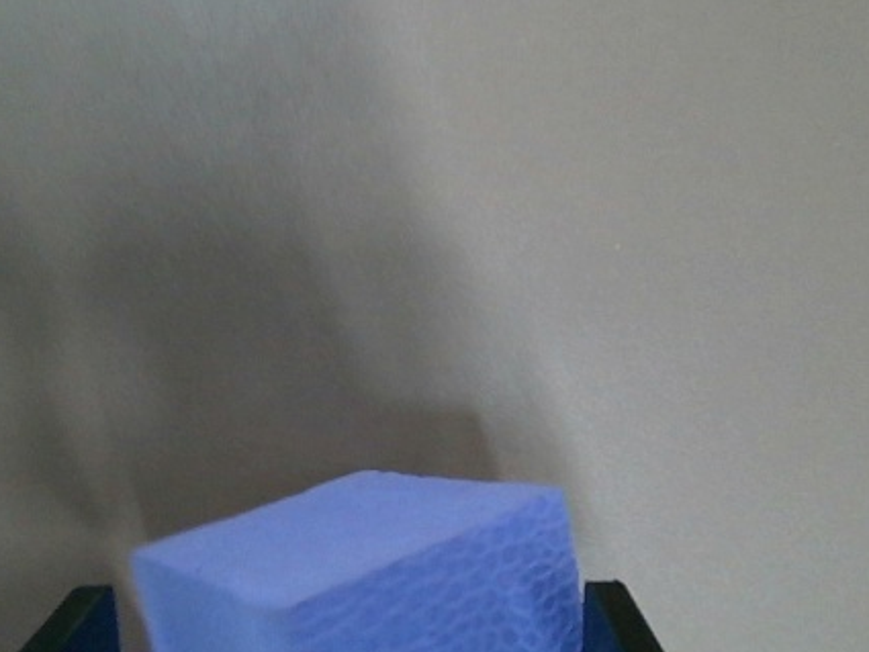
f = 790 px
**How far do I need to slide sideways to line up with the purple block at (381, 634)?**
Right: 7 millimeters

